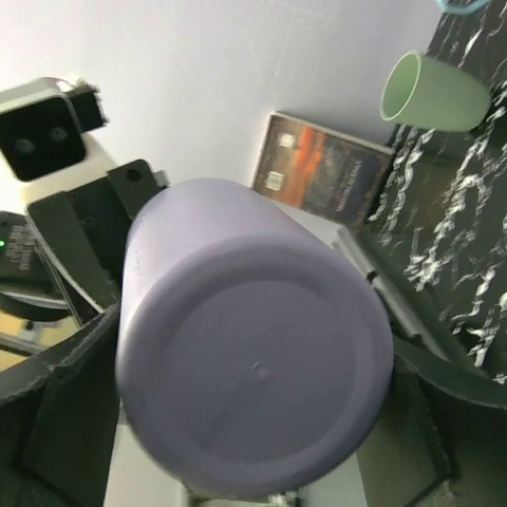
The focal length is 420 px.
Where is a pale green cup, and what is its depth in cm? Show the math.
Pixel: (428, 94)
Edges: (388, 80), (483, 118)
Size in the image = √((483 - 388)² + (118 - 80)²) = 102 px
Actual size ≈ 12.0 cm
Depth = focal length × actual size / size in the image = 420 × 12.0 / 102 = 49.4 cm
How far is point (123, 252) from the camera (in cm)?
21.7
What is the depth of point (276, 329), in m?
0.088
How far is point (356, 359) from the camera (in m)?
0.090
